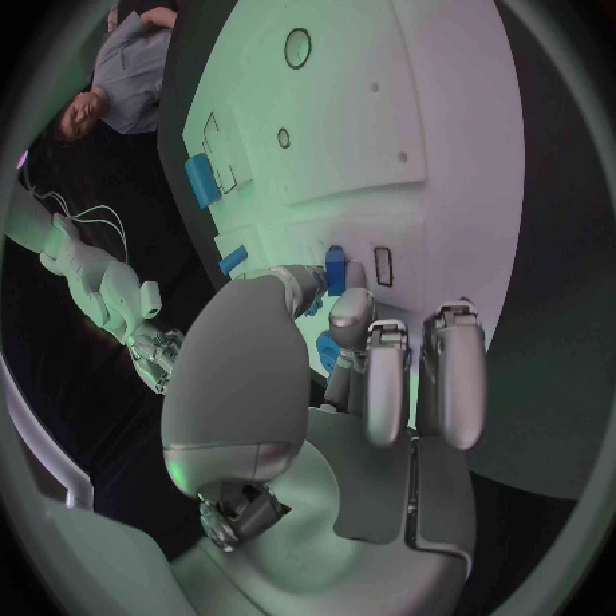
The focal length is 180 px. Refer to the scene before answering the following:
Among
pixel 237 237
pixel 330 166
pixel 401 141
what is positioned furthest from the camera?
pixel 237 237

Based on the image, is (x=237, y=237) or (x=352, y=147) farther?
(x=237, y=237)

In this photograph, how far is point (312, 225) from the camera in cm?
13.8

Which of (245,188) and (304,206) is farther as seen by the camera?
(245,188)

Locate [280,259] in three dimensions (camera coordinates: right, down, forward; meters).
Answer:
(-0.031, -0.044, 0.200)

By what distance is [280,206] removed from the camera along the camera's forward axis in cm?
15.7

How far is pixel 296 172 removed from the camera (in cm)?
11.7

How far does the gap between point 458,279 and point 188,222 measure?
1.903 feet

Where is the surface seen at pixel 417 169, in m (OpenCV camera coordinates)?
(0.052, -0.054, 0.069)

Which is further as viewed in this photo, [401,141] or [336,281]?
[336,281]

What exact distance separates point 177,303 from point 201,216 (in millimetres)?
711

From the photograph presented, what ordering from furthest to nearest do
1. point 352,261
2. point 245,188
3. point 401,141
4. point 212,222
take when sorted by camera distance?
point 212,222 → point 245,188 → point 352,261 → point 401,141

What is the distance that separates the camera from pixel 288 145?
10.8 centimetres

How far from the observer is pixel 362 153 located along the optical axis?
8.2 centimetres

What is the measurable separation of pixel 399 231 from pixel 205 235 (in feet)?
1.349

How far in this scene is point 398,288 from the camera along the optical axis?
11.3 cm

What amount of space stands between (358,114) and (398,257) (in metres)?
0.070

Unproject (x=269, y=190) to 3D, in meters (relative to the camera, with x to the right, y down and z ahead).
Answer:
(-0.036, -0.087, 0.155)

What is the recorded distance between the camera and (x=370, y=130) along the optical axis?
73 mm

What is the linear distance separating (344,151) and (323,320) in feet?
0.498

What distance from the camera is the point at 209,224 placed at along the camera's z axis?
32.0 cm

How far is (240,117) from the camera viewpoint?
0.123 metres
